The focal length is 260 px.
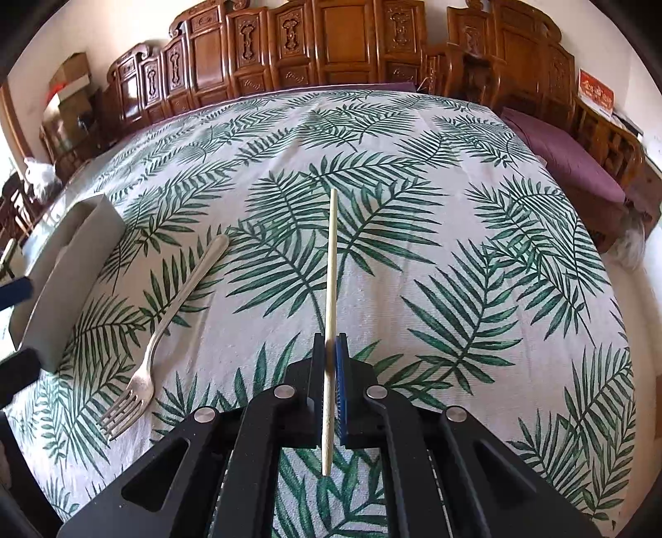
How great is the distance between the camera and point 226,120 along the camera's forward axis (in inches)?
15.46

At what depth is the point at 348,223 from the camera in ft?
0.613

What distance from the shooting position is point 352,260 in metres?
0.166

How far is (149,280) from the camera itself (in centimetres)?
17.6

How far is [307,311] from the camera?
5.82 inches

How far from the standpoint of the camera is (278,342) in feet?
0.453

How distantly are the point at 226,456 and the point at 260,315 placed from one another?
0.308 feet

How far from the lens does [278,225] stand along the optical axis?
0.193 meters

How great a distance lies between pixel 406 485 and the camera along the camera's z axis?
0.043 meters

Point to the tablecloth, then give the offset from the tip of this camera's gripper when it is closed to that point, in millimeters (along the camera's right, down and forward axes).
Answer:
(414, 248), offset (57, -57, 38)

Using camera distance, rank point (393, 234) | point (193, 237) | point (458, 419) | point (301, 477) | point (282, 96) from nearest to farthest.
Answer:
point (458, 419) < point (301, 477) < point (393, 234) < point (193, 237) < point (282, 96)

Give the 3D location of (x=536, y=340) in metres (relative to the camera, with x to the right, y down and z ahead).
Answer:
(0.131, 0.039, 0.118)

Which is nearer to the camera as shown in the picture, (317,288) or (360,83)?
(317,288)

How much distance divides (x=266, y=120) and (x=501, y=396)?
45.2cm

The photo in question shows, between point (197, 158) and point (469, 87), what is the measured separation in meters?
0.693

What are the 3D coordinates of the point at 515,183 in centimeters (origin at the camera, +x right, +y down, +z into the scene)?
(20.3, -10.5, 20.9)

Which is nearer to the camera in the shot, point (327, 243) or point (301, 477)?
point (301, 477)

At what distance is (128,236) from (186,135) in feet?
0.967
